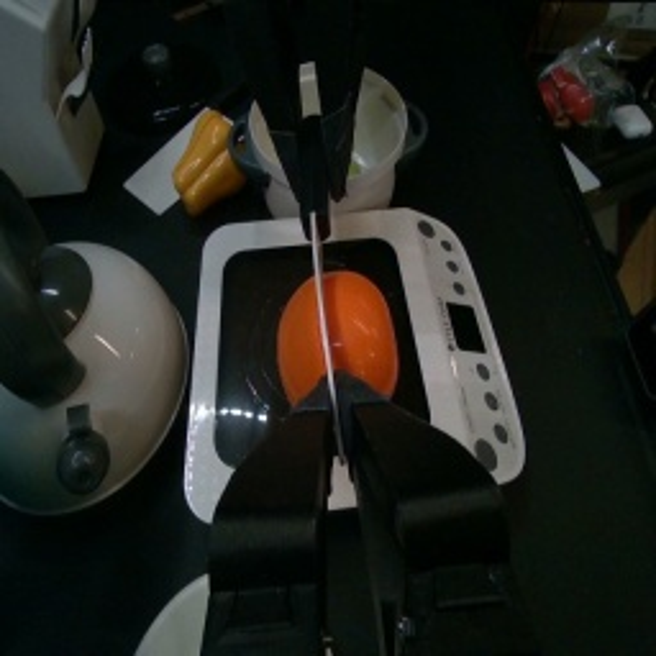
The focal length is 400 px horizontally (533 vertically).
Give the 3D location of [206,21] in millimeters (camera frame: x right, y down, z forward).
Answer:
(-166, -319, 540)

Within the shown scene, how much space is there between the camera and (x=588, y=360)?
0.294 m

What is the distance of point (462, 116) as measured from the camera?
0.438m

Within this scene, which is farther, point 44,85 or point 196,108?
point 196,108

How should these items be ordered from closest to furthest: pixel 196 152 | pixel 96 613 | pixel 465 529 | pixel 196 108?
pixel 465 529 < pixel 96 613 < pixel 196 152 < pixel 196 108

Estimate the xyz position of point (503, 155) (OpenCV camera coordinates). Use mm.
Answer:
(178, -137, 406)

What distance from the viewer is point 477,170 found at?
39.4 centimetres

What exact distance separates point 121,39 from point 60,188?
24.4 centimetres

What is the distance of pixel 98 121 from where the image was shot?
406 millimetres

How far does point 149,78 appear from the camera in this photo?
1.478ft

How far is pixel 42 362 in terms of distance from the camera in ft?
0.566

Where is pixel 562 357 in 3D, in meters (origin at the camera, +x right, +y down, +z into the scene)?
(0.173, 0.013, 0.295)

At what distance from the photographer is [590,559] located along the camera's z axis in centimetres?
23.0

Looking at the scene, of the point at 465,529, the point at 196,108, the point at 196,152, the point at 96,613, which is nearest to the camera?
the point at 465,529

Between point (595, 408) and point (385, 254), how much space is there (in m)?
0.167

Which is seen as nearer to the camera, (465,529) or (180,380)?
(465,529)

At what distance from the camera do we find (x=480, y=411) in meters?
0.236

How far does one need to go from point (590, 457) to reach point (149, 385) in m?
0.278

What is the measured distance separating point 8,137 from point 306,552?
1.307 feet

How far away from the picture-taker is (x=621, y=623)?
216mm

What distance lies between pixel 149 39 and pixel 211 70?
118mm

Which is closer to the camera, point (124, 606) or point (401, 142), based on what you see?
point (124, 606)

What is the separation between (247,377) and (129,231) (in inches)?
7.67
